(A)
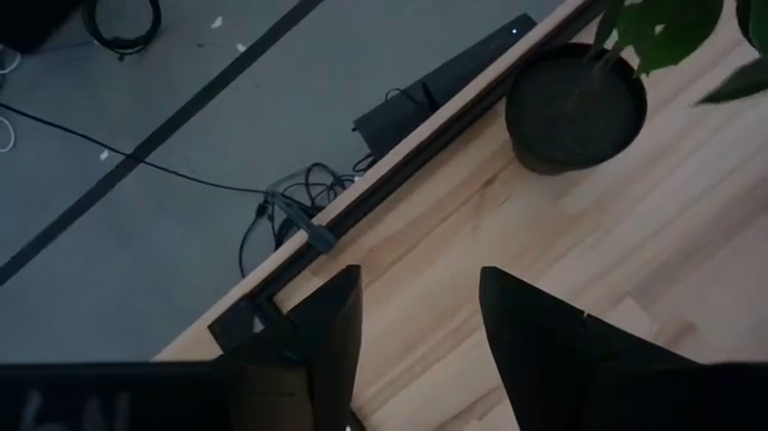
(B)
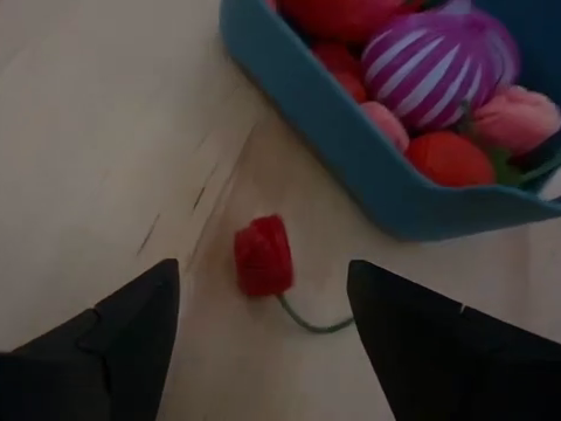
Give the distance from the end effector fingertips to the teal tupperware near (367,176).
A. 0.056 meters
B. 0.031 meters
A
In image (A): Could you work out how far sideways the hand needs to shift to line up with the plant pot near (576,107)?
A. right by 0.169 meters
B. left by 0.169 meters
A
